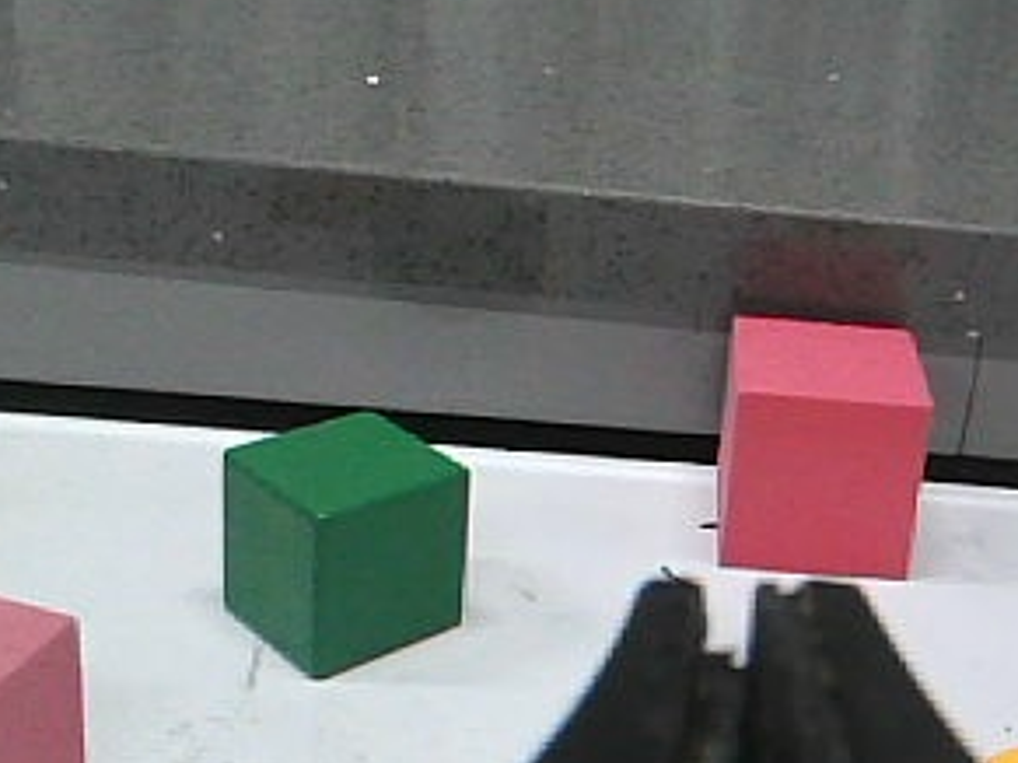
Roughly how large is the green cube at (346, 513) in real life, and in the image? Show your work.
Actual size ≈ 6.9 cm
Opposite edges: (346, 418), (346, 666)
Apparent size = 666 − 418 = 248 px
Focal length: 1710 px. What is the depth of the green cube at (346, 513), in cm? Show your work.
Distance = focal length × actual size / apparent size = 1710 × 6.9 / 248 = 47.6 cm
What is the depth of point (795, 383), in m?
0.514
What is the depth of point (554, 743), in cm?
9.7
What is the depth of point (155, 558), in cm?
49.9
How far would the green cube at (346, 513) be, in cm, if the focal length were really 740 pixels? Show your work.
Distance = focal length × actual size / apparent size = 740 × 6.9 / 248 = 20.6 cm
